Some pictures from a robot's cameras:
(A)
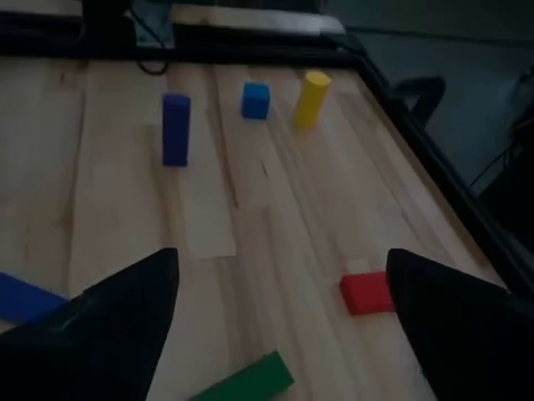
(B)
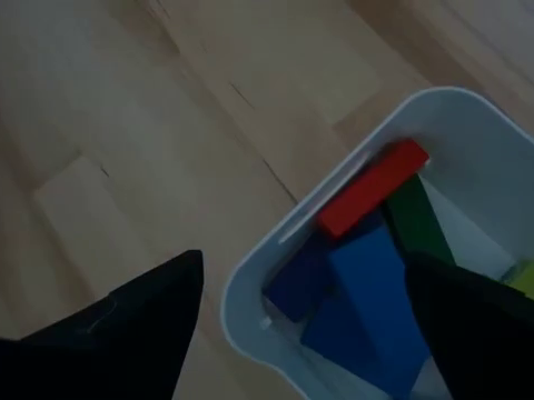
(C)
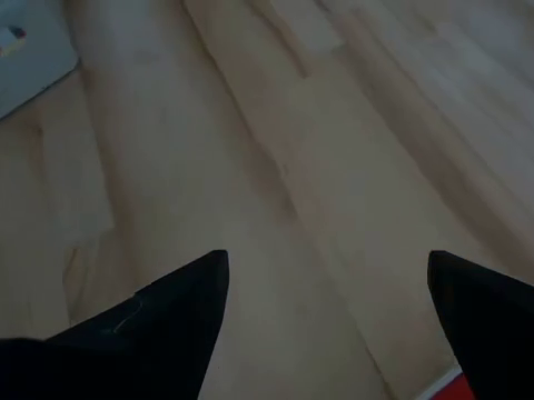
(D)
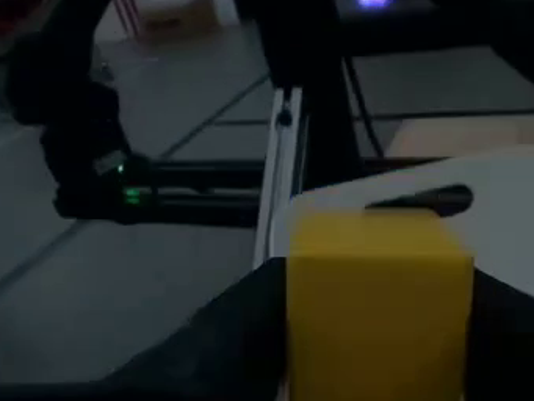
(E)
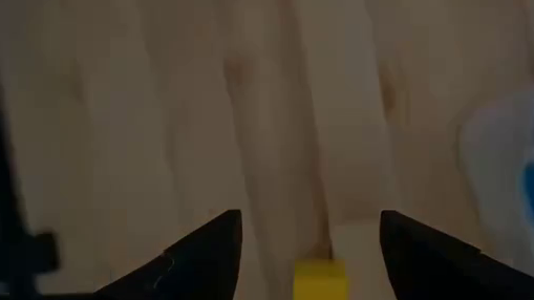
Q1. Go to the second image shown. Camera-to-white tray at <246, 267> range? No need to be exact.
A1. The white tray at <246, 267> sits about 14 cm away.

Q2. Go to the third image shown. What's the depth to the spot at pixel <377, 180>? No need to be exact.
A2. Estimated at 29 cm.

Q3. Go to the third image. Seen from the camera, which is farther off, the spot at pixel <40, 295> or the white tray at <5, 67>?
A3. The white tray at <5, 67> is the farther one.

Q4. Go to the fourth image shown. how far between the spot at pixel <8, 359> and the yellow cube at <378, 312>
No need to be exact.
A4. My estimate is 154 cm.

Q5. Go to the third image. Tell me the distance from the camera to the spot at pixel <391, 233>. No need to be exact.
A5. It's 27 cm away.

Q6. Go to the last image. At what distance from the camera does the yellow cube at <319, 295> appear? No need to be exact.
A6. Around 18 cm.

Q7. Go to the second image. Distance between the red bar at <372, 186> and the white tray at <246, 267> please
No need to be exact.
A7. Close to 7 cm.

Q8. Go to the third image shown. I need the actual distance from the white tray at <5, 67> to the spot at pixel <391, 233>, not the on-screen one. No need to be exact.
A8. Around 38 cm, point to point.

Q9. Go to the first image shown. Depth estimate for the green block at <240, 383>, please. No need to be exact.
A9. That's 23 cm.

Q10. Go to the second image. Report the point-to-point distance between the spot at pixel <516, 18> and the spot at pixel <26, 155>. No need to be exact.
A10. About 34 cm.

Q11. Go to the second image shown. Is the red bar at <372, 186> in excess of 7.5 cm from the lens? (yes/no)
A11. Yes.

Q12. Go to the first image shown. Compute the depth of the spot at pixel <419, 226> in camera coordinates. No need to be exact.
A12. I'd estimate 38 cm.

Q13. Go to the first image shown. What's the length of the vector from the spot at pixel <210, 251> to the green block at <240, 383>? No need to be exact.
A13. Around 11 cm.

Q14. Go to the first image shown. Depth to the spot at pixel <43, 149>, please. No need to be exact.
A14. I'd estimate 34 cm.

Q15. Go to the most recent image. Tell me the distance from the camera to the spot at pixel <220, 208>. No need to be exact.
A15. The spot at pixel <220, 208> sits about 21 cm away.

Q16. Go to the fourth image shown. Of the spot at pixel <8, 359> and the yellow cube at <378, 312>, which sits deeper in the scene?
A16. The spot at pixel <8, 359> is the more distant one.

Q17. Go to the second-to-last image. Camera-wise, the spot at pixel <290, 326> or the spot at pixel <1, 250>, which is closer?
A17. The spot at pixel <290, 326>, it seems.

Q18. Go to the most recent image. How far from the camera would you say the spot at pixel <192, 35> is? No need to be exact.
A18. The depth is 22 cm.

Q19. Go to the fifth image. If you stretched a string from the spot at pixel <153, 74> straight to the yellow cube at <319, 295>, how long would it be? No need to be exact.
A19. About 17 cm.

